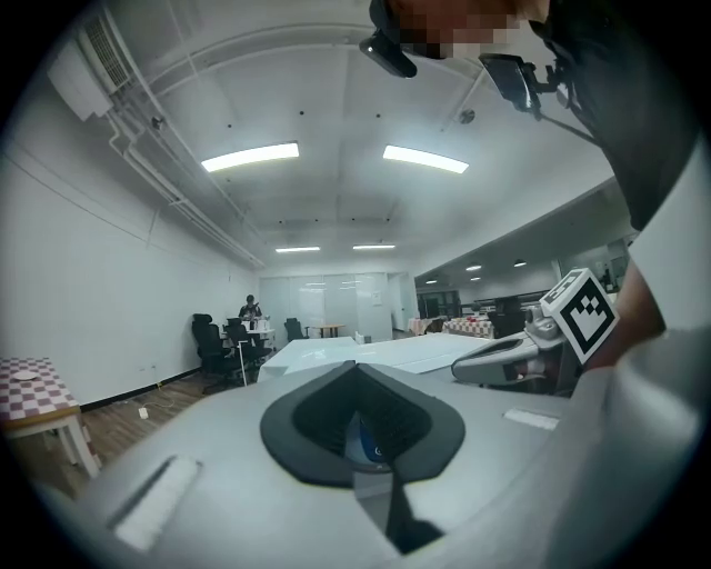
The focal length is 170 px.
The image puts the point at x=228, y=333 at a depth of 8.8 ft.
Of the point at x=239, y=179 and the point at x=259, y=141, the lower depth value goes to the point at x=259, y=141.
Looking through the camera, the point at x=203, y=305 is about 9.4 ft away.
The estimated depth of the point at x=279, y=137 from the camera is 6.7 ft.
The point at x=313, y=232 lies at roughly 17.8 ft from the camera.
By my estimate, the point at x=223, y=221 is 11.3 ft from the camera.
